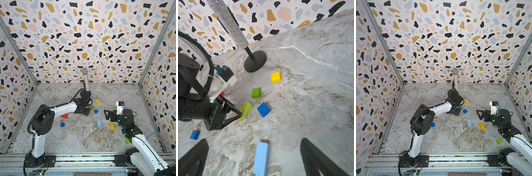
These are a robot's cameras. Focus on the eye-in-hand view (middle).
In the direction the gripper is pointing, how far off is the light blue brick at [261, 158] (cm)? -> 7.1 cm
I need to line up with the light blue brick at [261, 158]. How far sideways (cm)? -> 1.8 cm right
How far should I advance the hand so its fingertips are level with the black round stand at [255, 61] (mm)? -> 373 mm
